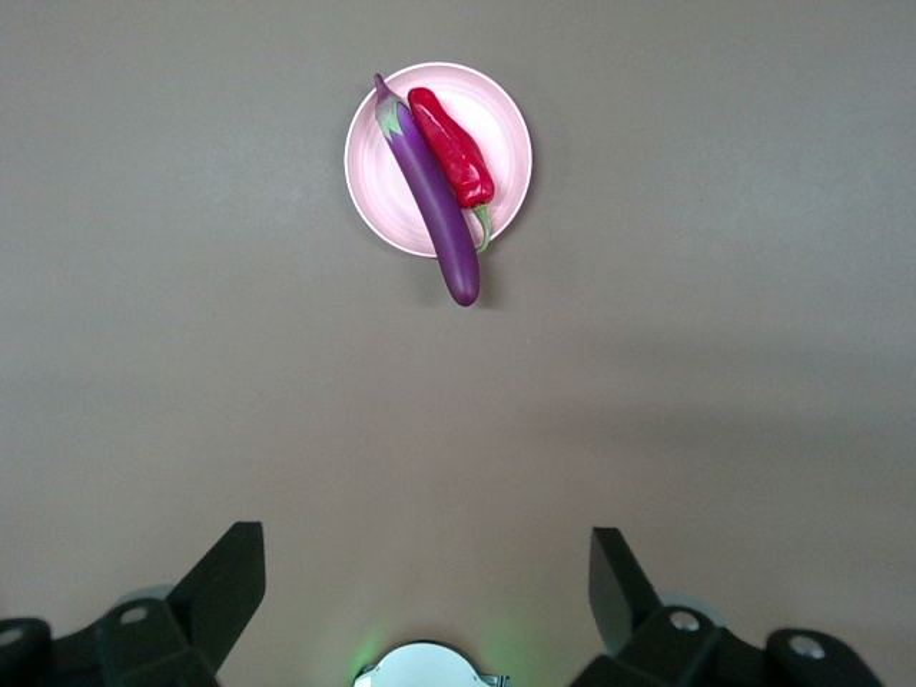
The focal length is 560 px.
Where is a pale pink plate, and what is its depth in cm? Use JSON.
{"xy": [500, 122], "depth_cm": 58.4}
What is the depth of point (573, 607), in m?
0.697
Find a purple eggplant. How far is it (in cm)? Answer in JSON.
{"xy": [430, 195], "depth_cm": 55.5}
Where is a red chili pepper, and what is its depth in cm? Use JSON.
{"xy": [452, 145], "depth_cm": 55.9}
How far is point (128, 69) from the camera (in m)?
0.607
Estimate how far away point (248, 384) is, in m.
0.667
